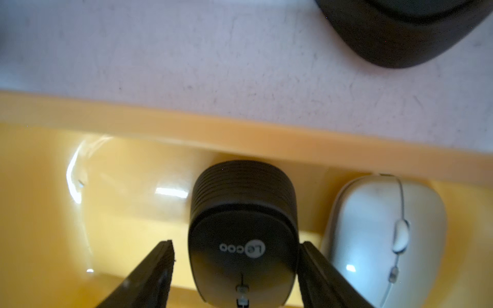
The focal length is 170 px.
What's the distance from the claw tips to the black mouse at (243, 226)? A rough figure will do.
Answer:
~0.02 meters.
